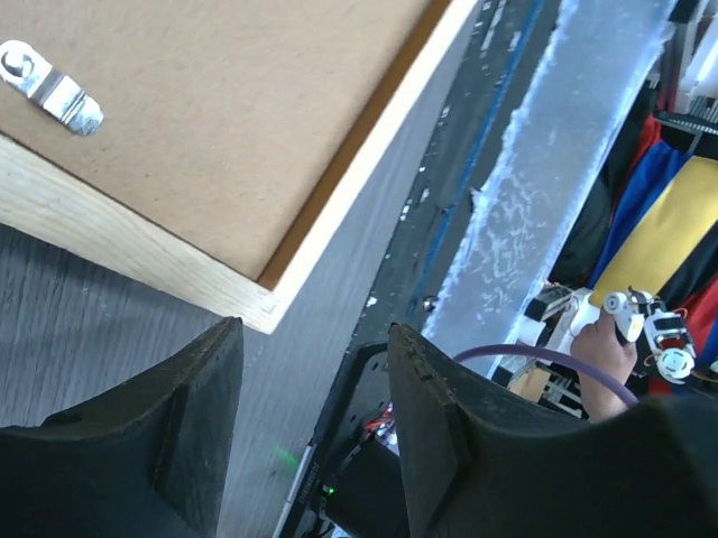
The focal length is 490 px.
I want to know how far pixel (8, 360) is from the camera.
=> About 4.8 in
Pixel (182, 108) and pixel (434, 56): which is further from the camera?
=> Pixel (434, 56)
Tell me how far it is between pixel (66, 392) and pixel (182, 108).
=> About 3.6 in
